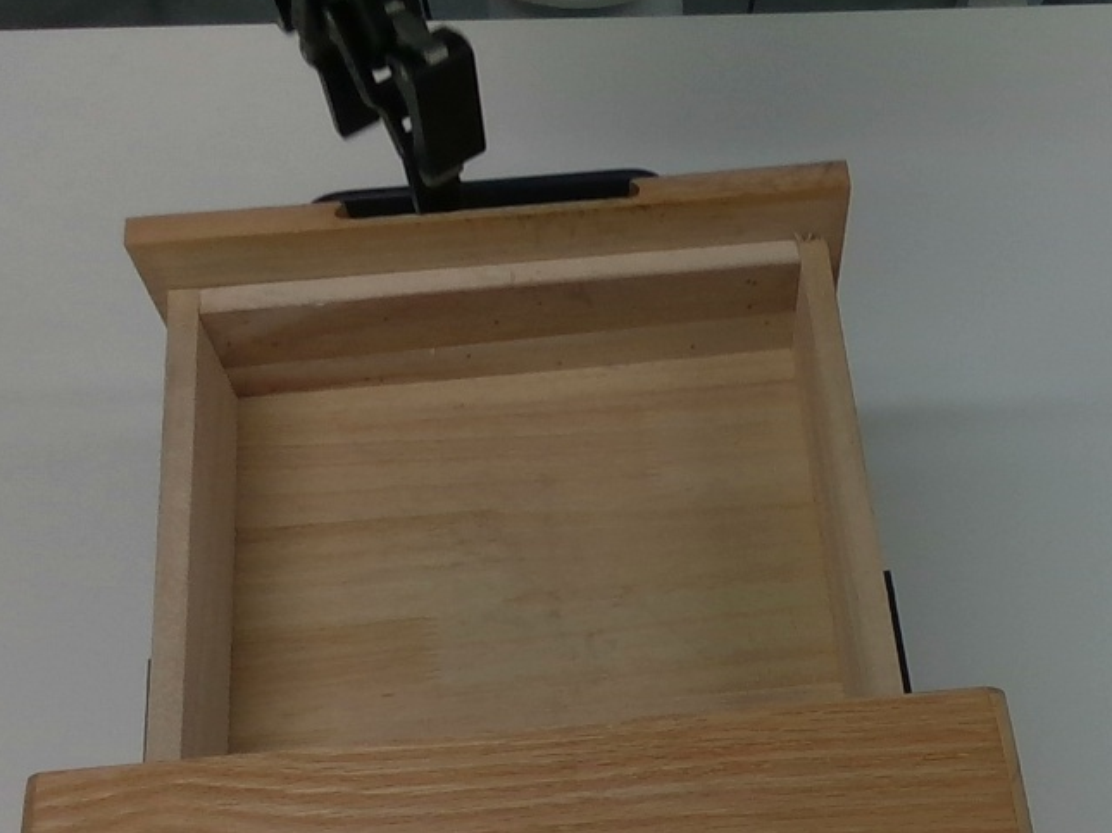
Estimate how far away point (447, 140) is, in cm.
62.7
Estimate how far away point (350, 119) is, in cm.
70.4
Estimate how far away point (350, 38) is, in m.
0.61
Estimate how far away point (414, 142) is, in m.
0.62
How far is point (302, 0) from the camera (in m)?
0.62
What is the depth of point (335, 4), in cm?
60.4
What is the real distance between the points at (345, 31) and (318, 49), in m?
0.07
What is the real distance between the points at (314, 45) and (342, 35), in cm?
5.7
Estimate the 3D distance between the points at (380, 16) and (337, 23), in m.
0.03
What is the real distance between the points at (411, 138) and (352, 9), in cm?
5.6
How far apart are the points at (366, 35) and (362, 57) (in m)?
0.01
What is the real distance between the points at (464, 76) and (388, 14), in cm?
3.7
